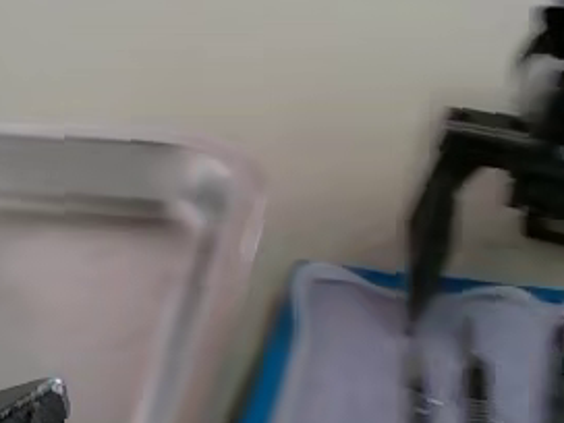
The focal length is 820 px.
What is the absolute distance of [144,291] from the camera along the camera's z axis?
303 mm

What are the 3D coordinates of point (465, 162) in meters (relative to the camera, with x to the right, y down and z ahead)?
(0.063, -0.016, 0.287)

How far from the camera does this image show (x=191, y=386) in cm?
25.7

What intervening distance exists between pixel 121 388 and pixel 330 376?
0.068 m

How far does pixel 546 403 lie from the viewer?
0.245m

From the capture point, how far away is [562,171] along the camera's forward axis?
0.930ft

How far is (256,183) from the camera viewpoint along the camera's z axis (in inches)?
12.76

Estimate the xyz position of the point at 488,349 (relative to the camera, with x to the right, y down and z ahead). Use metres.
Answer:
(0.067, 0.045, 0.265)

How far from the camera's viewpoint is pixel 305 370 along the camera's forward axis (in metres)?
0.261

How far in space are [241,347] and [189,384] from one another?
0.084 ft

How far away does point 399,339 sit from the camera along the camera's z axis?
27.1 cm

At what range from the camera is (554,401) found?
0.245 m

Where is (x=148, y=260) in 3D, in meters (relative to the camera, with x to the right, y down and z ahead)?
(-0.052, 0.019, 0.319)

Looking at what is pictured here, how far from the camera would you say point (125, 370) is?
26.9 cm

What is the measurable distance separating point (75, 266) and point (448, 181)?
0.146 m
